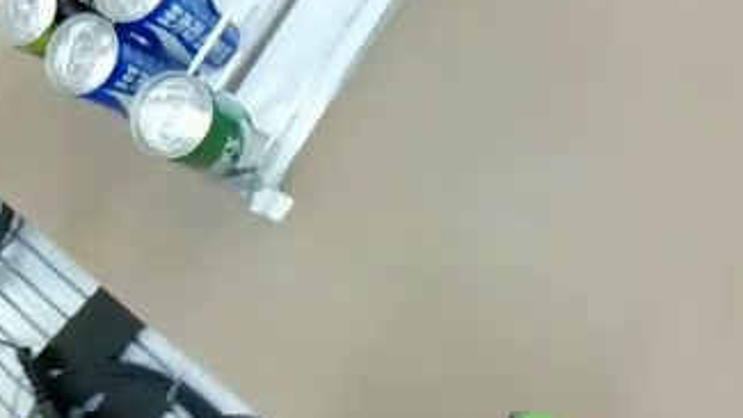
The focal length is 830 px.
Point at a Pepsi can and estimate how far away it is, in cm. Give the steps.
Pixel: (99, 62)
Opposite edges: (86, 97), (126, 33)
Apparent size = sqrt((126 - 86)^2 + (97 - 33)^2) = 75 px
Physical size: about 4.6 cm
Depth = focal length * physical size / apparent size = 830 * 4.6 / 75 = 50.9 cm
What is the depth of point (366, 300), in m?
0.578
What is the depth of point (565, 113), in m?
0.556
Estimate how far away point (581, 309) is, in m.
0.536
